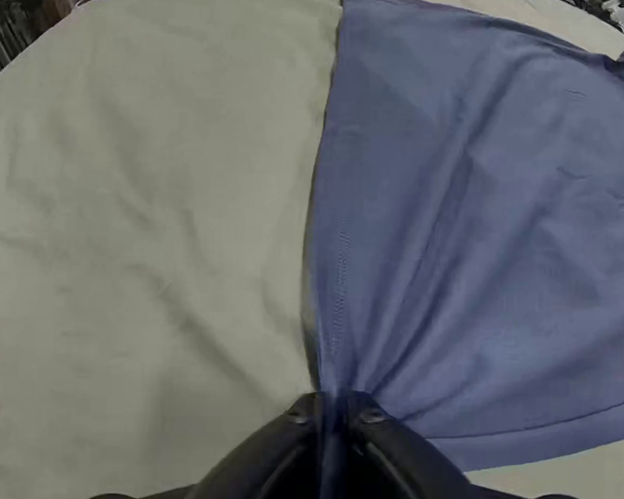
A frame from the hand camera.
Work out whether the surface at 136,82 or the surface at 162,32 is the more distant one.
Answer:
the surface at 162,32
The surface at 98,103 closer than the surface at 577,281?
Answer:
no
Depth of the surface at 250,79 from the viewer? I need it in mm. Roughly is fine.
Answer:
214 mm
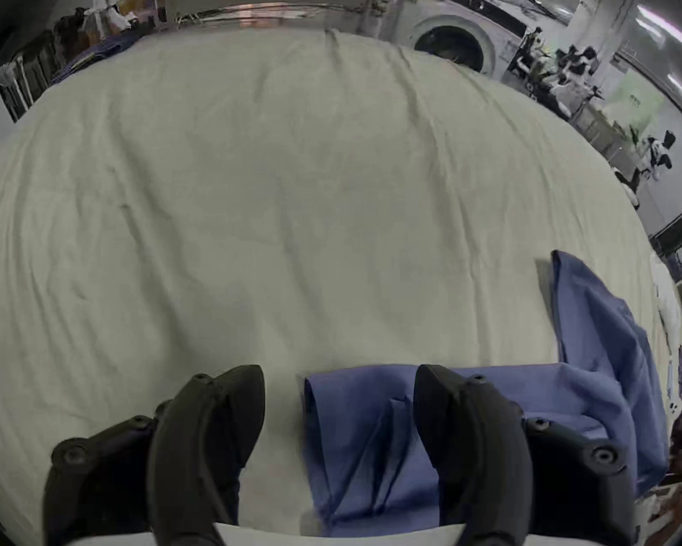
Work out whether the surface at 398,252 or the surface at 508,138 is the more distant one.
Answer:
the surface at 508,138
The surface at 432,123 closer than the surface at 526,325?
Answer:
no
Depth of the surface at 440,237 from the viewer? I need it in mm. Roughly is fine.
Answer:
165 mm
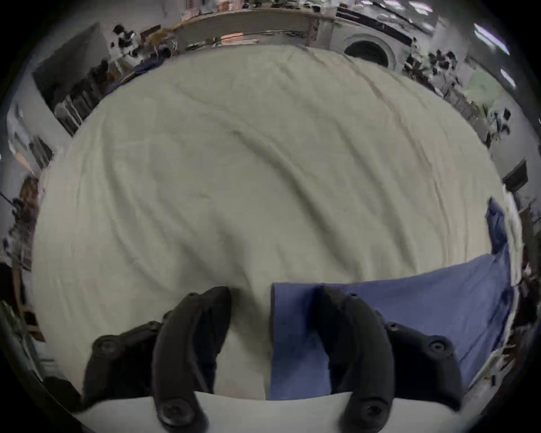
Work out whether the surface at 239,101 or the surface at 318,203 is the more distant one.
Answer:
the surface at 239,101
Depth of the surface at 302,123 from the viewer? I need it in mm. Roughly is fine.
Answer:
161 mm
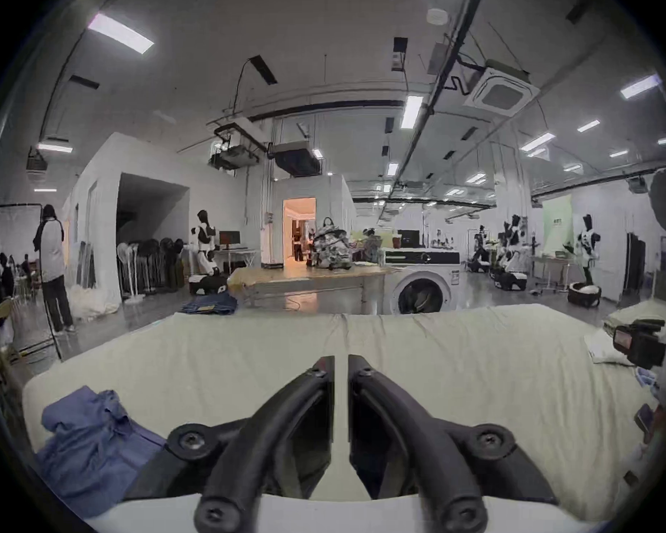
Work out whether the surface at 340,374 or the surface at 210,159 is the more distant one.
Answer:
the surface at 210,159
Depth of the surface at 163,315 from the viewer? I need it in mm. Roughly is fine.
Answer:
2230 mm
